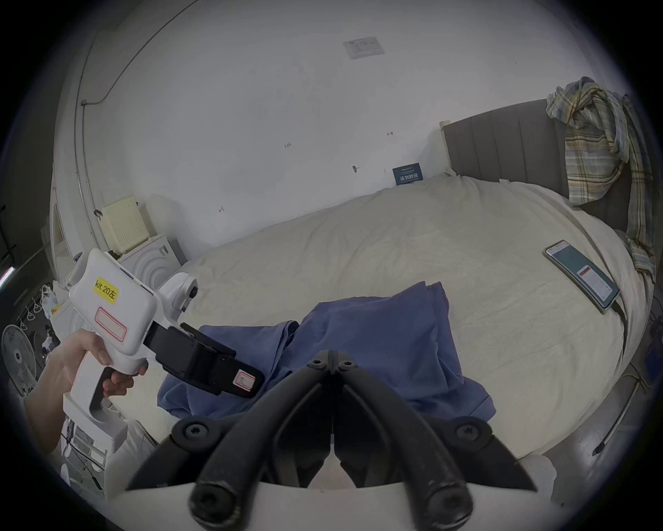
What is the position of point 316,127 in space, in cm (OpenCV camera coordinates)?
(-8.6, -81.7, 97.1)

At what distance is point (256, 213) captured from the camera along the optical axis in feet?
4.099

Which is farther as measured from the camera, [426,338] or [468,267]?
[468,267]

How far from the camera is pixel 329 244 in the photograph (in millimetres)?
536

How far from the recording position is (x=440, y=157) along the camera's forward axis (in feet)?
3.194

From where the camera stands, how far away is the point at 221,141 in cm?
102.2

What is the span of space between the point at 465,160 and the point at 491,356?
96.3 centimetres

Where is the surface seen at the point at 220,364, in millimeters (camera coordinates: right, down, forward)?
(-101, 90, 146)

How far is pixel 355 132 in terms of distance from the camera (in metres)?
0.971

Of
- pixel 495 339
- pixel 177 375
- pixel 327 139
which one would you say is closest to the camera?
pixel 177 375

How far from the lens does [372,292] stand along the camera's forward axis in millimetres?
304

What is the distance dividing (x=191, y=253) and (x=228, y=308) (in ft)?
4.788

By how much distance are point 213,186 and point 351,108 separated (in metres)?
1.056

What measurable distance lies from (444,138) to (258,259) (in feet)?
3.798

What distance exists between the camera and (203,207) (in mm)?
1255

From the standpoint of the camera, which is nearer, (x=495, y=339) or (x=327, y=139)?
(x=495, y=339)

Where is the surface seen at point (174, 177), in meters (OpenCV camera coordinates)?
(-1.263, -0.709, 1.142)

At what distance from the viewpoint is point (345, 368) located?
83mm

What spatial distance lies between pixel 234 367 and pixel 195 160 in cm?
156.3

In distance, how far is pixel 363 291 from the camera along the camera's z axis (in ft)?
1.037

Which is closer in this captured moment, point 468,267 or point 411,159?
point 468,267

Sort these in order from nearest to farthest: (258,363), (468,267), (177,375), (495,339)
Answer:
(177,375) < (495,339) < (258,363) < (468,267)

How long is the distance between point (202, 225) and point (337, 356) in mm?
1638
